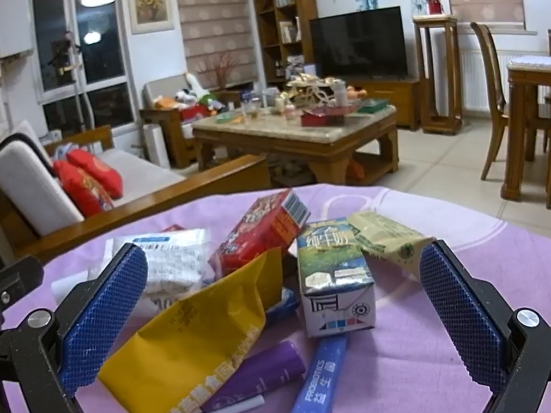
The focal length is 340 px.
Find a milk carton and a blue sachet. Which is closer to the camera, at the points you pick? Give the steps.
Milk carton: at (335, 283), depth ≈ 20.2 cm
Blue sachet: at (316, 397), depth ≈ 16.2 cm
Compare the depths: 16.2 < 20.2
Closer: blue sachet
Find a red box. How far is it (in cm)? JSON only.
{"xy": [264, 234], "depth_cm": 26.6}
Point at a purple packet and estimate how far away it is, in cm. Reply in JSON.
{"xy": [261, 375], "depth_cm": 17.5}
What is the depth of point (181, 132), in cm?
307.4
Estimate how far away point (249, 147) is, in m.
2.220
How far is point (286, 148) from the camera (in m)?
1.976
